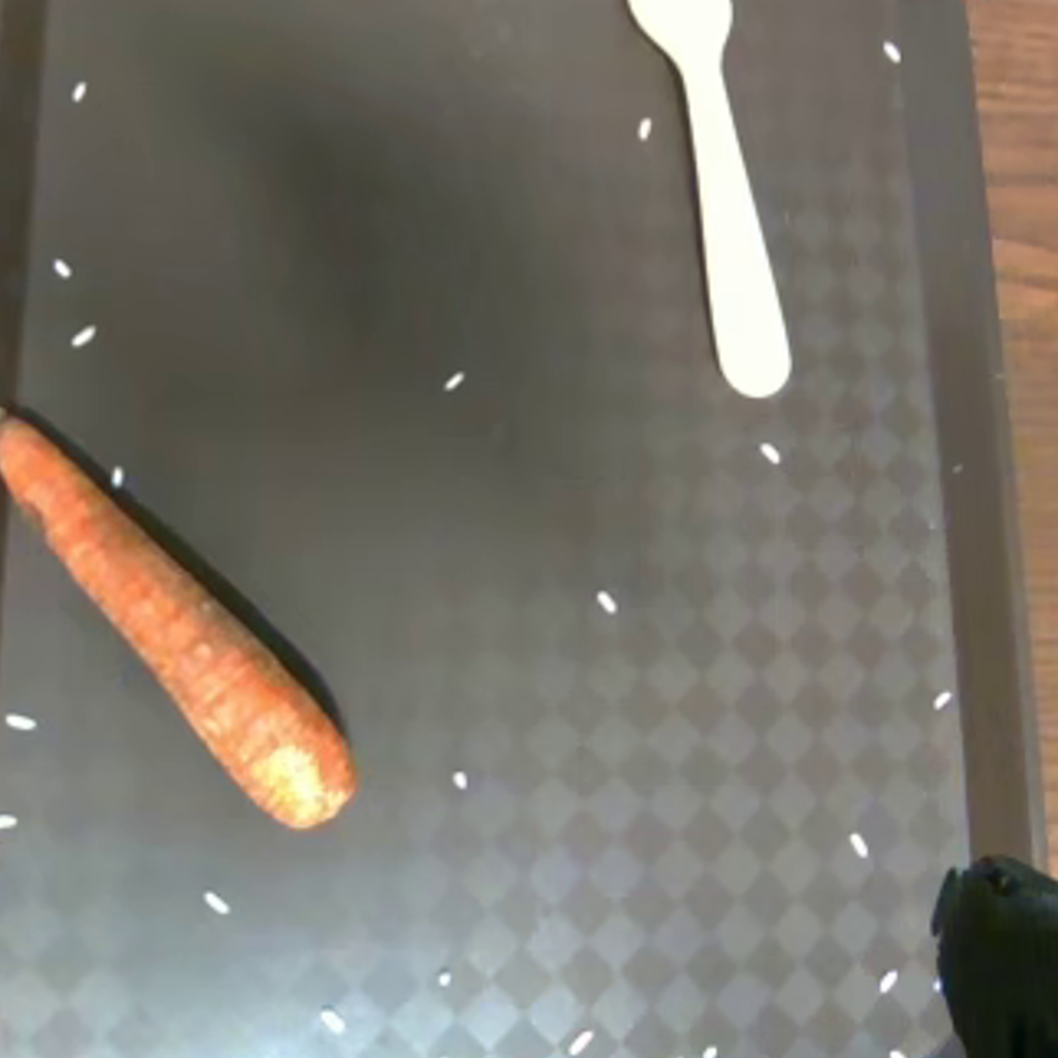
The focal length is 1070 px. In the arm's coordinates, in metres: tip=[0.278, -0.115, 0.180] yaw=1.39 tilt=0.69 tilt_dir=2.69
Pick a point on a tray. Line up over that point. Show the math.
Tray: pixel (694, 708)
Going straight down, the gripper lands at: (280, 820)
Error right in the picture ≈ 0.117 m
Error up in the picture ≈ 0.029 m
Picture right, in the arm's axes = (cos(yaw), sin(yaw)) = (cos(1.39), sin(1.39)) = (0.180, 0.984)
Picture up, in the arm's axes = (-sin(yaw), cos(yaw)) = (-0.984, 0.180)
Move = error right * picture right + error up * picture up = 0.117 * (0.180, 0.984) + 0.029 * (-0.984, 0.180) = (-0.007, 0.120) m
New position = tip + move = (0.278, -0.115) + (-0.007, 0.120) = (0.271, 0.005) m
Distance to move = sqrt((-0.007)^2 + 0.120^2) = 0.120 m
Lined up already (within 0.02 m)? 0.120 >= 0.02, so no
